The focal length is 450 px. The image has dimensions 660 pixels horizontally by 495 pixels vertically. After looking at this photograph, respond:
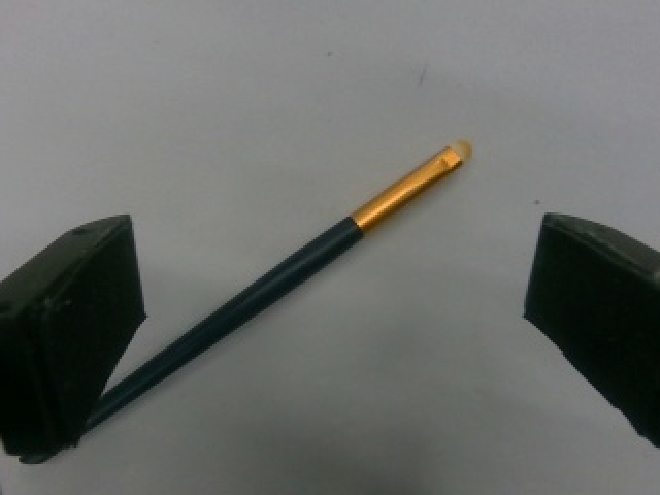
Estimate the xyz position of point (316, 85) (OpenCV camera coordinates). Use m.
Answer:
(-0.004, -0.048, 0.133)

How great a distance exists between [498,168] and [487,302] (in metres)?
0.040

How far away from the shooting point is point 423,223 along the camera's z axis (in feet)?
0.436

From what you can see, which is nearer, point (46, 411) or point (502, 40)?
point (46, 411)

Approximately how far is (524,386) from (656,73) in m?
0.104

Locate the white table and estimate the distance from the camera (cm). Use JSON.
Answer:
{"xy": [178, 93], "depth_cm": 12.9}

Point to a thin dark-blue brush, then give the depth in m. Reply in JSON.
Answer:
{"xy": [279, 281], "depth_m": 0.123}

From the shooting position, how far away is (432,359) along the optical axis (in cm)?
13.0

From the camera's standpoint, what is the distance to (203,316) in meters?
0.125

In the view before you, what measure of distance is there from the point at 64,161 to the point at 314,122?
73 millimetres

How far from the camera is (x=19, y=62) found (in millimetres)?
125

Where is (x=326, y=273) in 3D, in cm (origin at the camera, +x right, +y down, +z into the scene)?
(-0.1, 0.7, 12.9)

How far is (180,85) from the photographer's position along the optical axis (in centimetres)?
12.9

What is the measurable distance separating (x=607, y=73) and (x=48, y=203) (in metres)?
0.171

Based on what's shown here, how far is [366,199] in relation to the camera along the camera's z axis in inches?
5.19

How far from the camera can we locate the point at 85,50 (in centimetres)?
12.7

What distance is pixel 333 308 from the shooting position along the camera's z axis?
12.9cm
